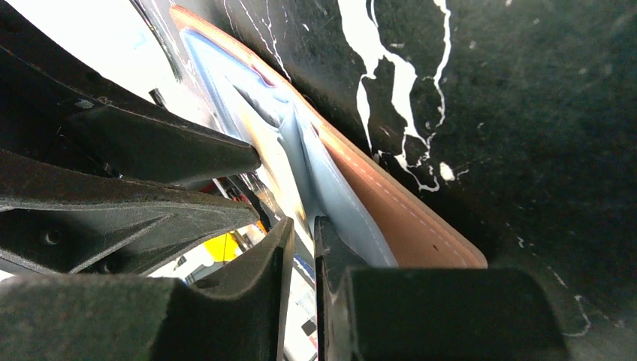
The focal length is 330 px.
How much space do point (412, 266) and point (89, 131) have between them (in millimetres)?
148

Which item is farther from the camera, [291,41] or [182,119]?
[182,119]

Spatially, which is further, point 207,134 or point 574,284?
point 207,134

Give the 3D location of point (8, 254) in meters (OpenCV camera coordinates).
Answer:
(-0.108, 0.025, 0.112)

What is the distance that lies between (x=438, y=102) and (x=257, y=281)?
5.7 cm

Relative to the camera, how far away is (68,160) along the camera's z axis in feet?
0.481

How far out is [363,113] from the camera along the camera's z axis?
0.281 ft

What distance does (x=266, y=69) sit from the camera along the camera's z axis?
110 millimetres

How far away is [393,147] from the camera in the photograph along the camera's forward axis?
84 mm

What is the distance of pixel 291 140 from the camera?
121 millimetres

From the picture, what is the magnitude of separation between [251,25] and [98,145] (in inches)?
3.84

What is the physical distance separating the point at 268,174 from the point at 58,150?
3.75 inches

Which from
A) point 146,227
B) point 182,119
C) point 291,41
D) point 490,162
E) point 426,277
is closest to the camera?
point 426,277

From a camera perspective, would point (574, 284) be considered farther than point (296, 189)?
No

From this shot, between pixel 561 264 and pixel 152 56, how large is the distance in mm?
363

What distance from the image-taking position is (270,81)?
112mm

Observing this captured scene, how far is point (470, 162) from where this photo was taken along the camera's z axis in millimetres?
65

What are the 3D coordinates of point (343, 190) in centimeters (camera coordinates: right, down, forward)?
(0.8, 0.2, 10.3)

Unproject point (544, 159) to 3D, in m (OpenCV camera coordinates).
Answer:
(0.036, -0.004, 0.052)

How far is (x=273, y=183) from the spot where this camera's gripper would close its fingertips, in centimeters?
4.0

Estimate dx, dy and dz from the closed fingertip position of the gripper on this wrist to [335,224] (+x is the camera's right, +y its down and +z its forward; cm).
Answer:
(1.4, -0.2, -2.4)

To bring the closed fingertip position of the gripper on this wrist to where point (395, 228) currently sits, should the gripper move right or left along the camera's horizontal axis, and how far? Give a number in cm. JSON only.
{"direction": "right", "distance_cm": 3.0}

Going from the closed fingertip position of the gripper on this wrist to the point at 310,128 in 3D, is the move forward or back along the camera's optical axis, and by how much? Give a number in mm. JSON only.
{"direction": "back", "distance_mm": 46}

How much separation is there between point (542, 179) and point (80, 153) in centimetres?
18.0

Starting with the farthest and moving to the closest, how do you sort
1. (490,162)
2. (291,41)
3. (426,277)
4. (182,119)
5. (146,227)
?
(182,119), (146,227), (291,41), (490,162), (426,277)

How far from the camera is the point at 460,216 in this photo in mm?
78

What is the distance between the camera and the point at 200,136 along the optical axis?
157 mm
